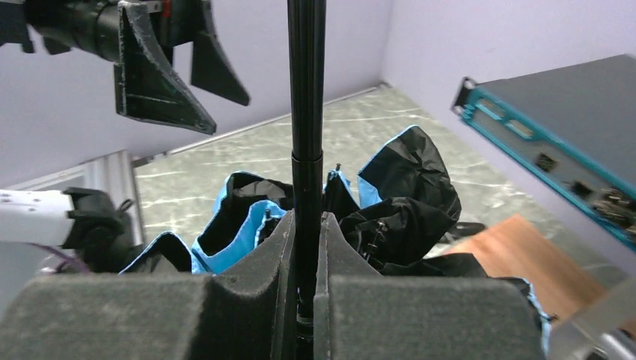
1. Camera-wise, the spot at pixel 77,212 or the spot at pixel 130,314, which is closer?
The spot at pixel 130,314
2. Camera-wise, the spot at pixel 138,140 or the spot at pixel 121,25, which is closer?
The spot at pixel 121,25
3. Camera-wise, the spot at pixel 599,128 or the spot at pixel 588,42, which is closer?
The spot at pixel 599,128
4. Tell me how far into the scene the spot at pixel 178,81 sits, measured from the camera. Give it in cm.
29.2 centimeters
